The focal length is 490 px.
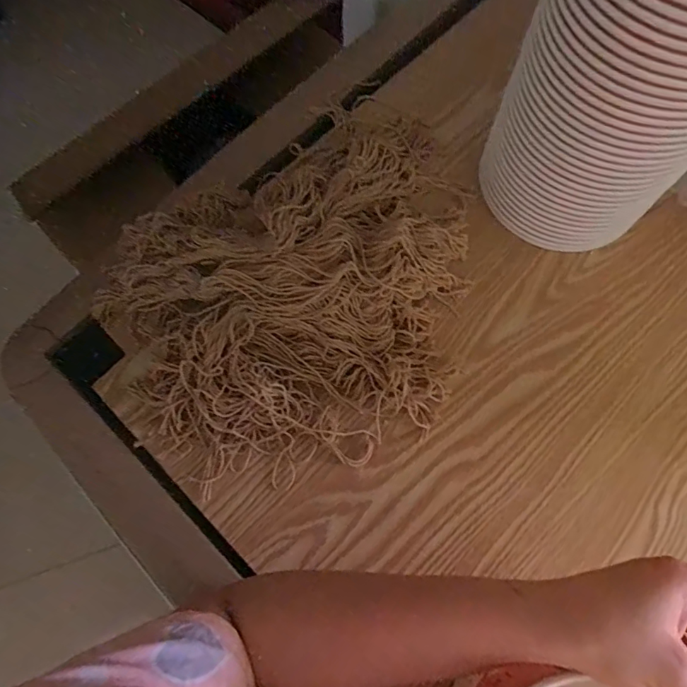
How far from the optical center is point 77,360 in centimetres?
48.4

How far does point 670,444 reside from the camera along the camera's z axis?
422 millimetres

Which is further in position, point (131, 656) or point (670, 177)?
point (670, 177)

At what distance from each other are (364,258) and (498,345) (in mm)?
147

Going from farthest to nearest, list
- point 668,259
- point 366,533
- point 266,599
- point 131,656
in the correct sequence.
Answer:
point 668,259, point 366,533, point 266,599, point 131,656

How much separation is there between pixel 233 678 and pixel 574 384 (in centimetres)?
34.7

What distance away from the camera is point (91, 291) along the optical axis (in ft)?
1.440

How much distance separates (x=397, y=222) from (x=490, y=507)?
25.7cm

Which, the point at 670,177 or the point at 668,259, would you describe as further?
the point at 668,259

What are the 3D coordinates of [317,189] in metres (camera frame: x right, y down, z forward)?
(-0.023, -0.140, 0.446)

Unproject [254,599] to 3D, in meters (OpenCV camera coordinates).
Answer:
(-0.060, 0.172, 0.331)

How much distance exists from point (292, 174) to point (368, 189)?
0.072 metres

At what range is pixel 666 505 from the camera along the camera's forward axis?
0.407 metres

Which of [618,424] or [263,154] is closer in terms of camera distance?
[618,424]

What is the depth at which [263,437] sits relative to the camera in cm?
41.8

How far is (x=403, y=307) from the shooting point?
43.0 cm

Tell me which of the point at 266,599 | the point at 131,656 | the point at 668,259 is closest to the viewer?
the point at 131,656

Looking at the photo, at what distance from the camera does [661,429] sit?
0.425m

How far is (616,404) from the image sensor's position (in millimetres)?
432

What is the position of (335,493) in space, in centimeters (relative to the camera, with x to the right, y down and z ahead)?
(-0.7, 12.7, 41.5)

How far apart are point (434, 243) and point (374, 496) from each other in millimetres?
231

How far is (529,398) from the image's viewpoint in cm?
43.5

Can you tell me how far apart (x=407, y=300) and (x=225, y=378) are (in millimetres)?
169
